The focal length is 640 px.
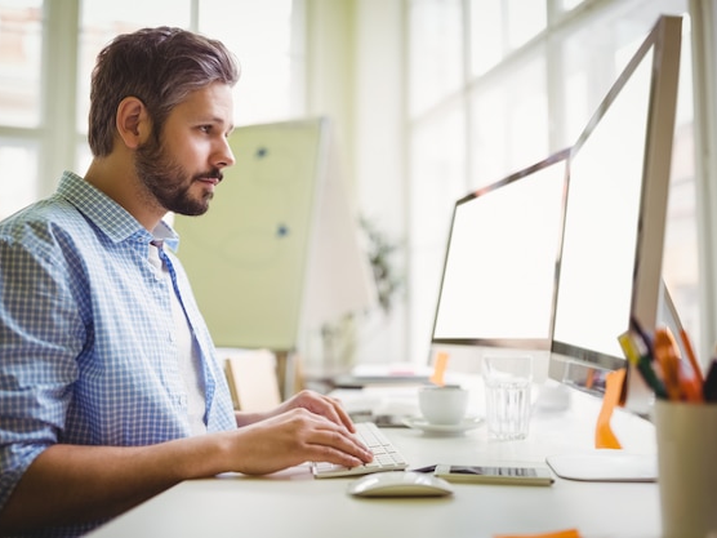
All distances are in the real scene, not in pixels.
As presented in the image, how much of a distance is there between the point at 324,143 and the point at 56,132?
2.14 m

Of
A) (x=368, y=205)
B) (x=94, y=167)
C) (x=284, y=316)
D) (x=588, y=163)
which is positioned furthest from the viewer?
(x=368, y=205)

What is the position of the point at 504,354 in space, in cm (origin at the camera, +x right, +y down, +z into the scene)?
(25, 15, 110)

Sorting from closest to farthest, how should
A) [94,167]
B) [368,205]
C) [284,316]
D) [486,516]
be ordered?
[486,516], [94,167], [284,316], [368,205]

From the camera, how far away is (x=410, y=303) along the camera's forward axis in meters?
4.16

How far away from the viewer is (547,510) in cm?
61

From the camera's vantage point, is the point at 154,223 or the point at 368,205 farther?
the point at 368,205

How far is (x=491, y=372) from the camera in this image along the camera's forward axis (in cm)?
102

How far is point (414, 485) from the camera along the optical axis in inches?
25.0

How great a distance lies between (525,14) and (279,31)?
187cm

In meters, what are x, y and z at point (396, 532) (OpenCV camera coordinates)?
(0.03, 0.22, 0.54)

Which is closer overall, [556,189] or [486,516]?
[486,516]

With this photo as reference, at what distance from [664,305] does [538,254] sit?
244 millimetres

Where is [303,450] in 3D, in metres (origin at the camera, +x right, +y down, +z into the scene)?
(-0.06, 0.21, 0.74)

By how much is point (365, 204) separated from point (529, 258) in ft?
10.5

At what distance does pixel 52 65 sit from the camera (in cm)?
382

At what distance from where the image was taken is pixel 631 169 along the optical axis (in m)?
0.70

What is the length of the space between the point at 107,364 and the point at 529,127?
2536 millimetres

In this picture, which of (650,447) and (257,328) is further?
(257,328)

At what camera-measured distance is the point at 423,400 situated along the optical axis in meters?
1.10

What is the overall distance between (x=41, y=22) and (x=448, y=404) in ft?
12.6

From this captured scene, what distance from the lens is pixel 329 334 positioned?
4087 millimetres

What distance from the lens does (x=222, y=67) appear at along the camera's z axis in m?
1.08
